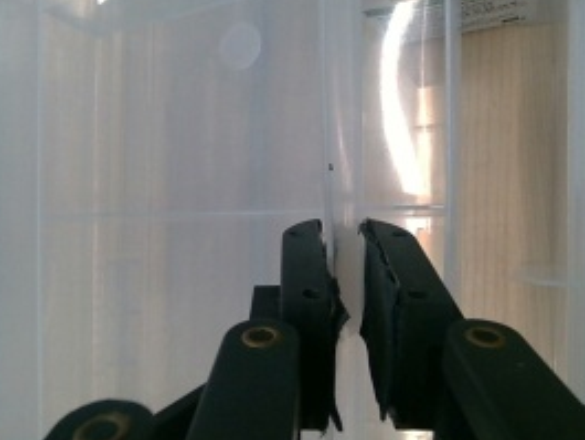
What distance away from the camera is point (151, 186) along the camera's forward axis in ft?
0.783

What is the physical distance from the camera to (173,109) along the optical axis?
0.235 metres

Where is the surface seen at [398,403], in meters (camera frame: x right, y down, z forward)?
(0.018, 0.031, 0.080)

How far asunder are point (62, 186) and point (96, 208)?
0.079ft

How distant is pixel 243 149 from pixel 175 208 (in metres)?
0.046

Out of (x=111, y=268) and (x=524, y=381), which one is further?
(x=111, y=268)

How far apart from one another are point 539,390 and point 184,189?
0.631 feet

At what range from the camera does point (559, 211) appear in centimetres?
23.2

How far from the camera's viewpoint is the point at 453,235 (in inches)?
9.92

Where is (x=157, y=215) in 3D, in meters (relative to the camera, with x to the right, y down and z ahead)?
(-0.066, -0.002, 0.236)

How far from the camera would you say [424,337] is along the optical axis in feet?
0.255

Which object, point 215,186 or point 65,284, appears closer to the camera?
point 215,186

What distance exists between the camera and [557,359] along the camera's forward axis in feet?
0.737

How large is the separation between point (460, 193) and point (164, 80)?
6.38 inches

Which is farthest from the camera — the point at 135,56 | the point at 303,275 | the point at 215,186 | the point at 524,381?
the point at 135,56

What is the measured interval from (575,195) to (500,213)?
0.100 meters

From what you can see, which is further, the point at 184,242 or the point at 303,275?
the point at 184,242

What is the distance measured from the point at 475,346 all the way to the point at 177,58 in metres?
0.208

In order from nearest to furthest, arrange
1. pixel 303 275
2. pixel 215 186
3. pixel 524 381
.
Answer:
pixel 524 381, pixel 303 275, pixel 215 186

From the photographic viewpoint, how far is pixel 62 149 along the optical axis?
0.258 meters

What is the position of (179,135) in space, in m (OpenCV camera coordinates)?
(-0.054, -0.040, 0.233)

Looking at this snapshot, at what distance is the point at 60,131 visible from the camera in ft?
0.850

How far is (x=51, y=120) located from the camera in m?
0.260
